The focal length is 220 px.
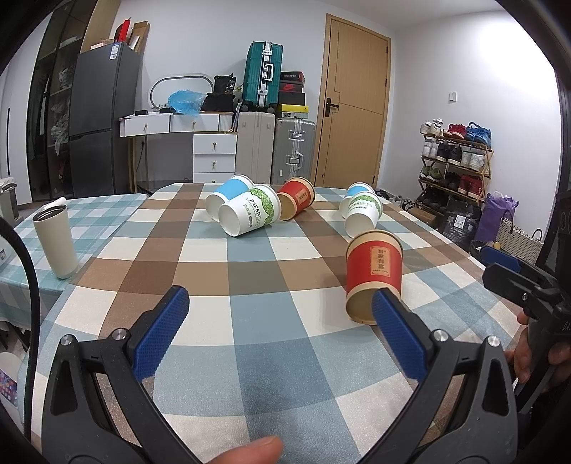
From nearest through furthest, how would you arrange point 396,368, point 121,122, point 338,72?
point 396,368 → point 121,122 → point 338,72

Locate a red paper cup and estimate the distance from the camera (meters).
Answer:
(373,273), 0.196 meters

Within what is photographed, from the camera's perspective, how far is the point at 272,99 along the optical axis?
1.66 meters

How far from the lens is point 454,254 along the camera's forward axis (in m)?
0.38

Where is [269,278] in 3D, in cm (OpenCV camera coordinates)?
(-1.4, 6.5, 27.2)

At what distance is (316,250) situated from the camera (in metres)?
0.35

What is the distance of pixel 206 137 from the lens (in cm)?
153.3

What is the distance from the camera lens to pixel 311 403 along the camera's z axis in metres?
0.12

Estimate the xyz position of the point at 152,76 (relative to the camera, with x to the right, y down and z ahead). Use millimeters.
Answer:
(-1354, -1574, 1609)

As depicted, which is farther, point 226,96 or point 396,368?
point 226,96

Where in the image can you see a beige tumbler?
(55,241)

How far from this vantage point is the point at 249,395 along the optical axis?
128 mm

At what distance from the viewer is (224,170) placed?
1.70m

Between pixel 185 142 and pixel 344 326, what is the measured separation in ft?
7.24

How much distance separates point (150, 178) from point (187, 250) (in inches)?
85.02

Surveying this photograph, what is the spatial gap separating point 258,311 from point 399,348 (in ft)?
0.55

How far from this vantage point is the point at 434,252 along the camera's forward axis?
0.38 m

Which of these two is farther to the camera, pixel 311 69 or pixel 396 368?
pixel 311 69

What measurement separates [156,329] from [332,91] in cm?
309.0

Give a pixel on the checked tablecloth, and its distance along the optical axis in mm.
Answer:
(250, 286), 254 mm
